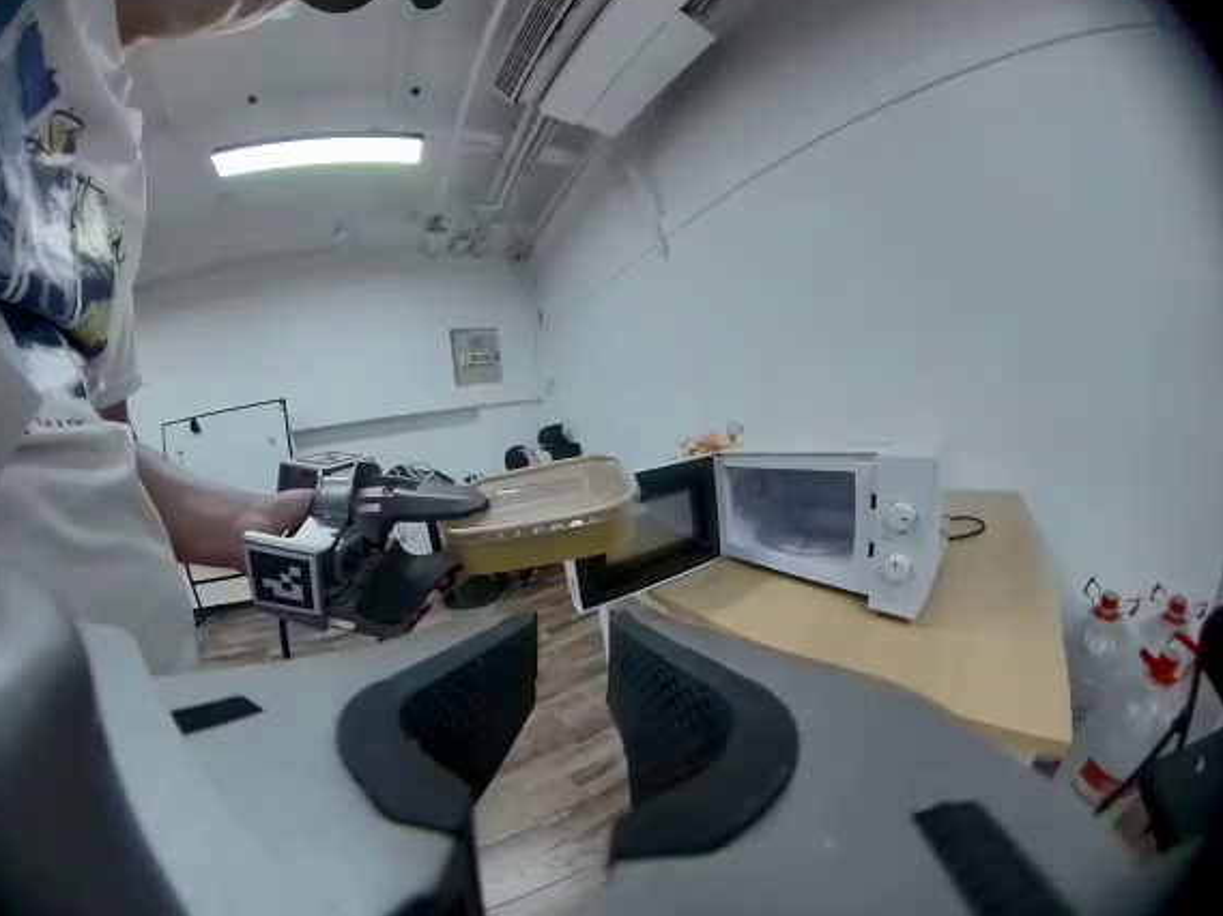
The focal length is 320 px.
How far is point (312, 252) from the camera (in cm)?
202.0
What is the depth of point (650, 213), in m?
1.584
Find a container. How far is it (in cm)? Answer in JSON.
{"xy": [512, 538], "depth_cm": 21.1}
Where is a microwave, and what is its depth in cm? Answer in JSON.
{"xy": [841, 510], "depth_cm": 53.3}
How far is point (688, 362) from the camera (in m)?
1.601
